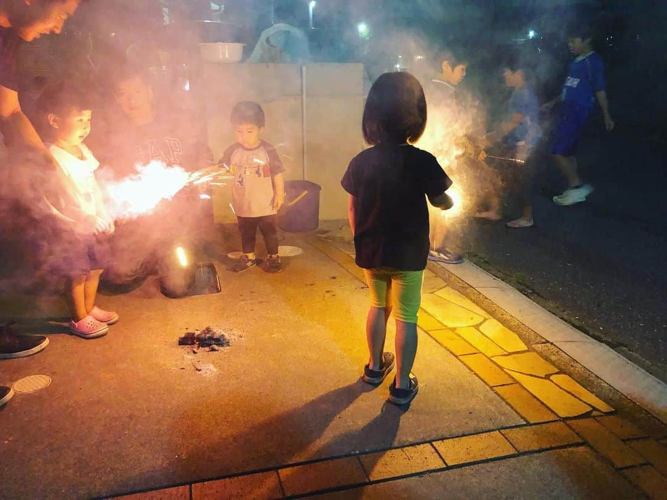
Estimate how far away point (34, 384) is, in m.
3.23
